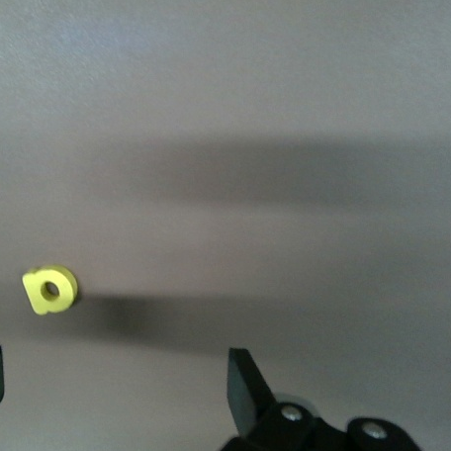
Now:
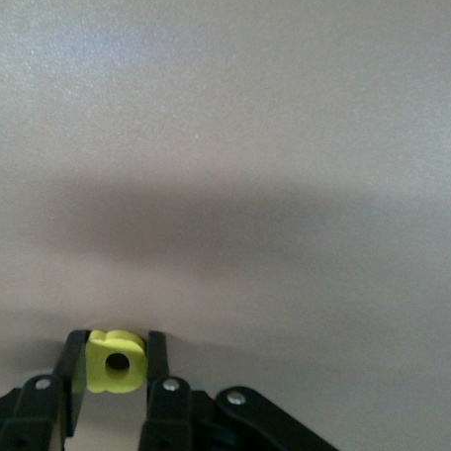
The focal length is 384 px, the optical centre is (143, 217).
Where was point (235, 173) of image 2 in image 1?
[109, 126]
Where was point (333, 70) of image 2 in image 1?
[167, 27]
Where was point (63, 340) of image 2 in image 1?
[15, 277]
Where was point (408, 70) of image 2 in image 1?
[230, 13]
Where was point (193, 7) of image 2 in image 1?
[45, 1]
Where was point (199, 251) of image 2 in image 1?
[97, 193]
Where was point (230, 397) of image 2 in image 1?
on the gripper
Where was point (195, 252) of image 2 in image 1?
[94, 195]
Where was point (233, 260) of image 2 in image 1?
[125, 196]
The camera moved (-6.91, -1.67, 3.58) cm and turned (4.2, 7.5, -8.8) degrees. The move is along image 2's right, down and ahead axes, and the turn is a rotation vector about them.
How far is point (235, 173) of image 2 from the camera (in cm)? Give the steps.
Same point in image 1: (109, 126)
Lens distortion: small
Without the rotation = (109, 126) rotated by (-4.2, -7.5, 8.8) degrees = (71, 146)
Disparity in x = 71 - 235 = -164 px
Pixels from centre = 71 - 143 = -72 px
Depth = (focal length * move right - pixels from centre * move ahead) / disparity = (384 * (-6.91) - (-72) * 3.58) / (-164) = (-2653.44 - (-257.76)) / (-164) = -2395.68 / (-164) = 14.6 cm
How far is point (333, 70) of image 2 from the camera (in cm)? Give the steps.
Same point in image 1: (167, 27)
Lens distortion: small
Without the rotation = (167, 27) rotated by (-4.2, -7.5, 8.8) degrees = (143, 63)
Disparity in x = 143 - 333 = -190 px
Pixels from centre = 143 - 143 = 0 px
Depth = (focal length * move right - pixels from centre * move ahead) / disparity = (384 * (-6.91) - 0 * 3.58) / (-190) = (-2653.44 - 0) / (-190) = -2653.44 / (-190) = 14.0 cm
